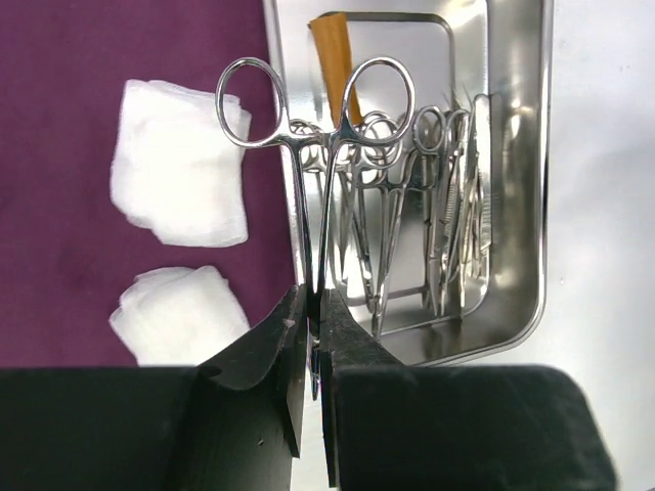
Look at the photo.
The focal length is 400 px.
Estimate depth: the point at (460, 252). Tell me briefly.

Its depth is about 27.6 centimeters.

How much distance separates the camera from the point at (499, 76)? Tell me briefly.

About 25.4 centimeters from the camera.

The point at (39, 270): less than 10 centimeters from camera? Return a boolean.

False

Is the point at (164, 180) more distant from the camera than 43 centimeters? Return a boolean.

False

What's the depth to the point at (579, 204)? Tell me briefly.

Around 30.4 centimeters.

